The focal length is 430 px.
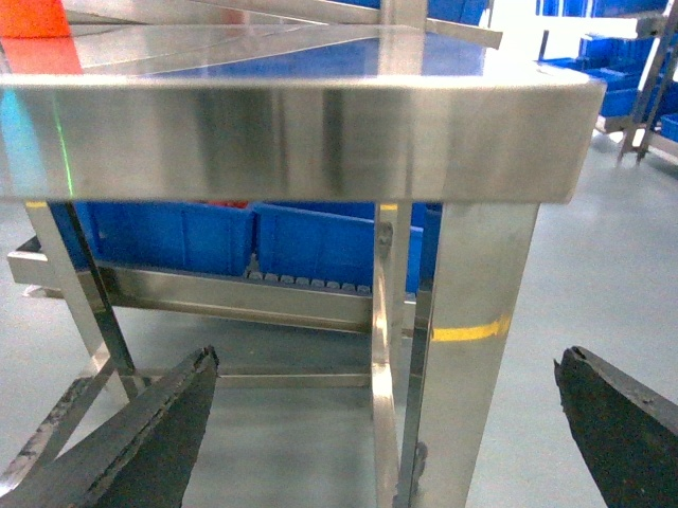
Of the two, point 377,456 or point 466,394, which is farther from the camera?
point 377,456

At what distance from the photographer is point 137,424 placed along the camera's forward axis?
0.246 ft

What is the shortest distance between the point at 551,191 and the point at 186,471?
0.493 ft

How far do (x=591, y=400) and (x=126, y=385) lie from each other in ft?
3.396

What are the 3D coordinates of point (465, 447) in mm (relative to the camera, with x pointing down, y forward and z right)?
(101, 235, 66)

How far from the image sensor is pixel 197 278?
90.9cm

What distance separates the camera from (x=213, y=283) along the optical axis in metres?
0.916

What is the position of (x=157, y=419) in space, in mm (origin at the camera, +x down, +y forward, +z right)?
(29, 78, -35)

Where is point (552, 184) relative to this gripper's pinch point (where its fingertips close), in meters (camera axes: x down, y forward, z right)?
(-0.053, 0.059, 0.069)

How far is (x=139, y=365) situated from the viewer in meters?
1.122

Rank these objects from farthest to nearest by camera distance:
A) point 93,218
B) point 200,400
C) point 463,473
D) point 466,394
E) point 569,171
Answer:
point 93,218 → point 463,473 → point 466,394 → point 569,171 → point 200,400

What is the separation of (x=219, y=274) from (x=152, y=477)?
3.030 ft

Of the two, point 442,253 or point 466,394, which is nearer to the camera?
point 442,253

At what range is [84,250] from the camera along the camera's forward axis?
0.799 meters

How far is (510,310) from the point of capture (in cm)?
19.6

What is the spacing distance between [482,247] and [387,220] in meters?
0.573

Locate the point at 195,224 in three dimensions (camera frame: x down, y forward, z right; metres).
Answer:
(-0.084, 0.900, -0.319)

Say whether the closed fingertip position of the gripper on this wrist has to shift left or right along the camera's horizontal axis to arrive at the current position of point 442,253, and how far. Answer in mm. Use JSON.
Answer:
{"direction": "right", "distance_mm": 31}

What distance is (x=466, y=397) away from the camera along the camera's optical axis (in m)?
0.217

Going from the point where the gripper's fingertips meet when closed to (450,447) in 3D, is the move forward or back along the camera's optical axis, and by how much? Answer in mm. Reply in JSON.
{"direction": "forward", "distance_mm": 130}

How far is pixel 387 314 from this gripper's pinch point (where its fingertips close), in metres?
0.728

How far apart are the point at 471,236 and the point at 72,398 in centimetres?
86.8

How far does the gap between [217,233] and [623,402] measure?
90.1 cm

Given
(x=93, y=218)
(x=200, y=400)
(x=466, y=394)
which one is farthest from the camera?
(x=93, y=218)

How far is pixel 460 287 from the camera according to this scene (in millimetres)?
186

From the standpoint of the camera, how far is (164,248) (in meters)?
0.929
